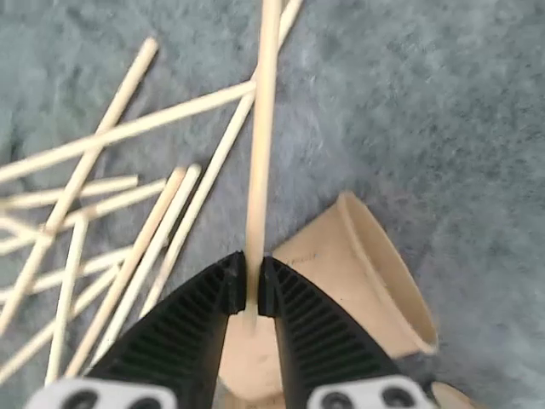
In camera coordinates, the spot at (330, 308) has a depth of 4.0 in.
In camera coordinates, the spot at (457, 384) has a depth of 9.7 in.
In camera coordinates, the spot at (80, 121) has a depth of 7.3 in.
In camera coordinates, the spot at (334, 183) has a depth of 7.7 in.
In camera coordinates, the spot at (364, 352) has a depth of 3.4 in.
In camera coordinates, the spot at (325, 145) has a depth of 7.4 in.
